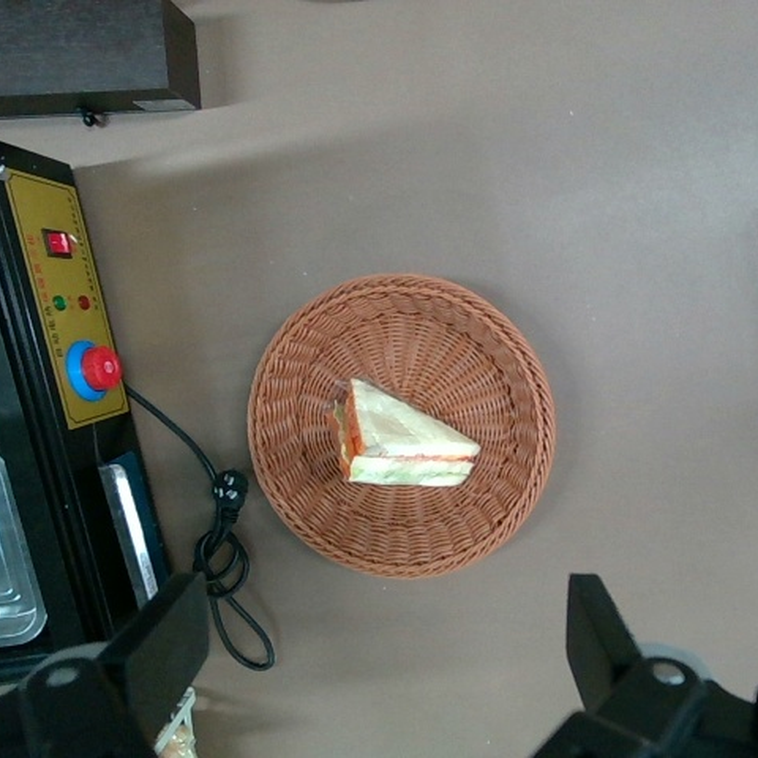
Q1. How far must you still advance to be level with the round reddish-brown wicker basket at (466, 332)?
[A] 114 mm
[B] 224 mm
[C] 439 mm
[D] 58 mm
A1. C

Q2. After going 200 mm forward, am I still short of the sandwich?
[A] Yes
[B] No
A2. A

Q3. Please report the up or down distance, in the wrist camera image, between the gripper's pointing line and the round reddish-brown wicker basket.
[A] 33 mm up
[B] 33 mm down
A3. A

